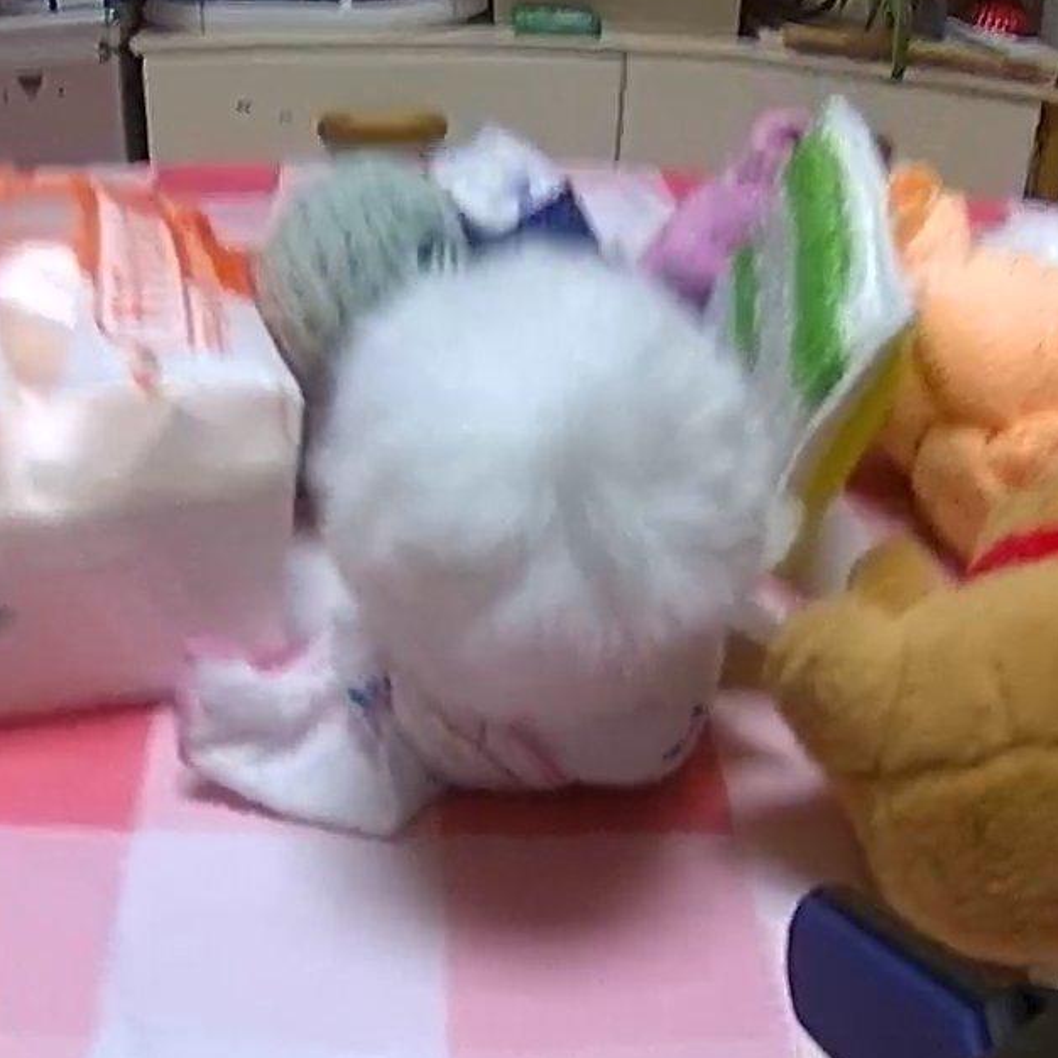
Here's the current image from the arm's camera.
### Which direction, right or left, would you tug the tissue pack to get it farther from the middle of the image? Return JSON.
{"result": "left"}

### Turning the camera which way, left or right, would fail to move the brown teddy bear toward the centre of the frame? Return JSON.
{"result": "left"}

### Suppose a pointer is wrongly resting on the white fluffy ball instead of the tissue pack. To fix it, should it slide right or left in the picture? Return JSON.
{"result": "left"}

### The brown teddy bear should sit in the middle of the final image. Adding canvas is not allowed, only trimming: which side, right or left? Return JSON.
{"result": "left"}

